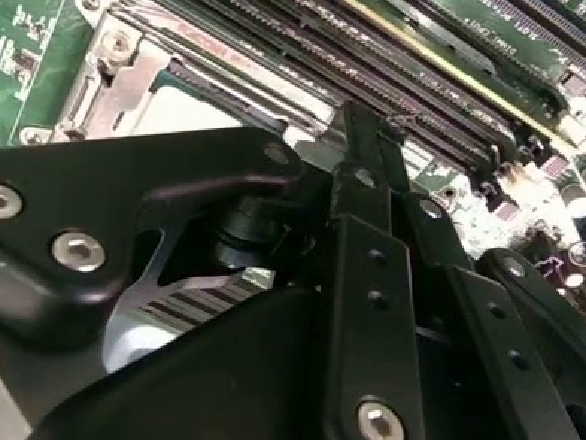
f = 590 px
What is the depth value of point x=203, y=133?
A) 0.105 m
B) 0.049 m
A
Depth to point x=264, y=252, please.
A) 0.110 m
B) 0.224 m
A
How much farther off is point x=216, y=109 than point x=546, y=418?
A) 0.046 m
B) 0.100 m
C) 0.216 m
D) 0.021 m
B
